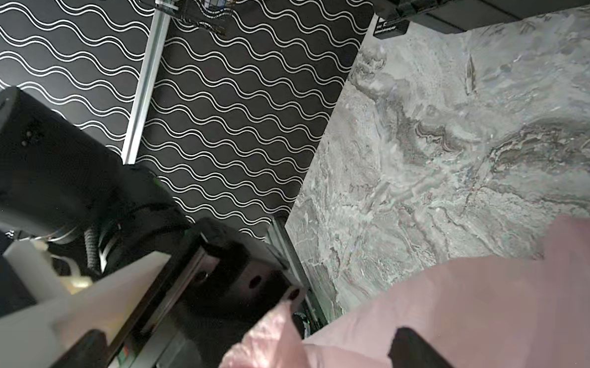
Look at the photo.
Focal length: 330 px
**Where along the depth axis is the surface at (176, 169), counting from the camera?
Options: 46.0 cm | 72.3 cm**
72.3 cm

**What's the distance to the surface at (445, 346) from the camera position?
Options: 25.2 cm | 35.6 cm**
25.2 cm

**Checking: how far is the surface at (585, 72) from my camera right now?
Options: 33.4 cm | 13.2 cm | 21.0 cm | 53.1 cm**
33.4 cm

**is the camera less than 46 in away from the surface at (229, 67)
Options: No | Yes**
Yes

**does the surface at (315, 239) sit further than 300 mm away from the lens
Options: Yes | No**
Yes

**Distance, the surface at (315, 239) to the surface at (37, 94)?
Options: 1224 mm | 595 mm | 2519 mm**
595 mm

